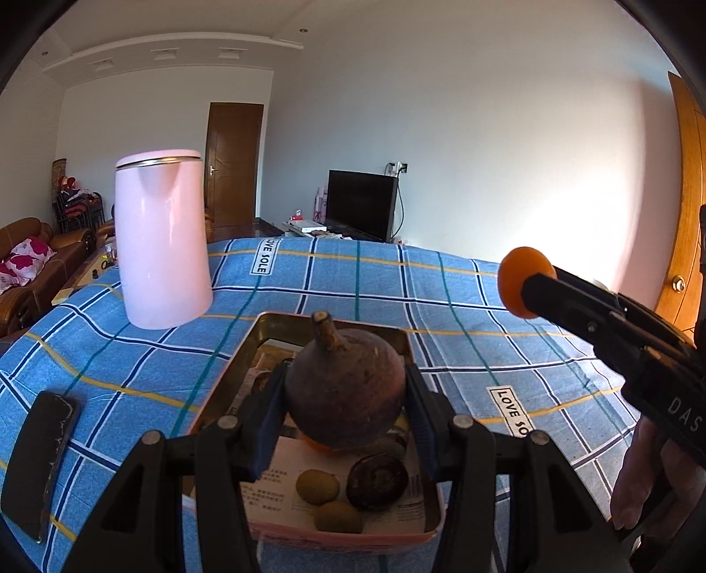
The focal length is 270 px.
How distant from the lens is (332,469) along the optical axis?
16.4 cm

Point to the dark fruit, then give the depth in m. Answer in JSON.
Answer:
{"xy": [346, 387], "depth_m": 0.086}

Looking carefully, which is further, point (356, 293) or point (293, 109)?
point (293, 109)

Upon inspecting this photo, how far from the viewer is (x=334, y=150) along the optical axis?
87.62 inches

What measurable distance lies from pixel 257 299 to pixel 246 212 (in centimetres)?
426.4

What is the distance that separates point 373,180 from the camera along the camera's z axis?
65.09 inches

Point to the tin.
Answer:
(392, 334)

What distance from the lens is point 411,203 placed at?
1653 mm

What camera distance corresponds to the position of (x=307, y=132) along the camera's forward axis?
2566mm

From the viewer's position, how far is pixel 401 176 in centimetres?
166.5

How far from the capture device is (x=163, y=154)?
0.21m

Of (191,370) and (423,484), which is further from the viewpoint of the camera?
(191,370)

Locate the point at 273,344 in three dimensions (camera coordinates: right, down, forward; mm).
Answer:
(-75, 45, 276)

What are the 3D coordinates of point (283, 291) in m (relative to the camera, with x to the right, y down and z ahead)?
(-0.092, -0.016, 0.395)

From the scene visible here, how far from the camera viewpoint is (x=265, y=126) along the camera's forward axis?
3554 millimetres

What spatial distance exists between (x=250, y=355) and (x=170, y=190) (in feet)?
0.66

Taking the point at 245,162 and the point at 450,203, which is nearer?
the point at 450,203

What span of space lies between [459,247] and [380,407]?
1.54 meters

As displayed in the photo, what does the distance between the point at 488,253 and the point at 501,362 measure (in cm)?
119.1
